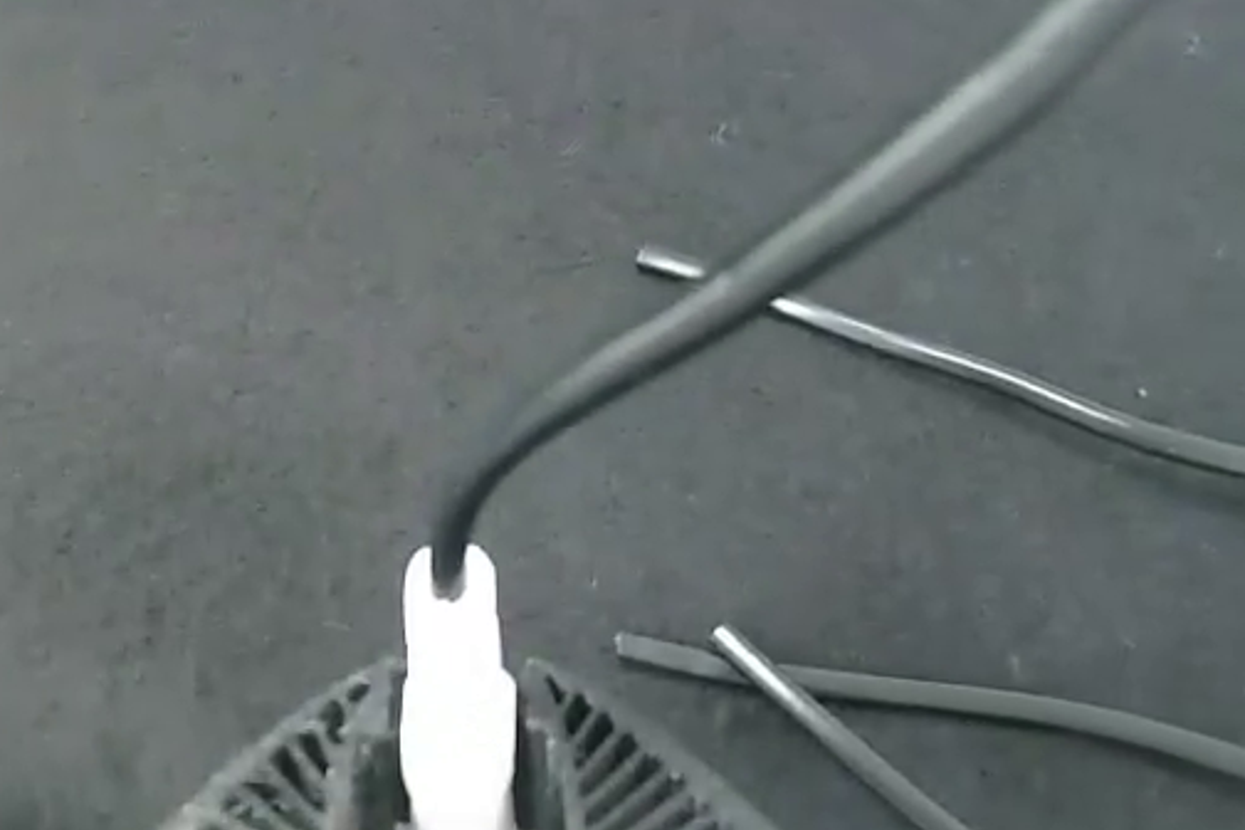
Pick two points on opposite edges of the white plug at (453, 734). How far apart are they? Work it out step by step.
Physical span ≈ 1.3 cm
Edges: (401, 734), (517, 734)
Apparent span = 517 - 401 = 116 px
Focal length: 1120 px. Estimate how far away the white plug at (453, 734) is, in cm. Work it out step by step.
Depth = focal length × physical span / apparent span = 1120 × 1.3 / 116 = 12.6 cm
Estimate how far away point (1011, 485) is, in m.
0.202
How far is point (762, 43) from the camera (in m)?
0.250
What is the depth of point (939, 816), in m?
0.180
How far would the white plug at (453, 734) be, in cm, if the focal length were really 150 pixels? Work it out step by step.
Depth = focal length × physical span / apparent span = 150 × 1.3 / 116 = 1.7 cm
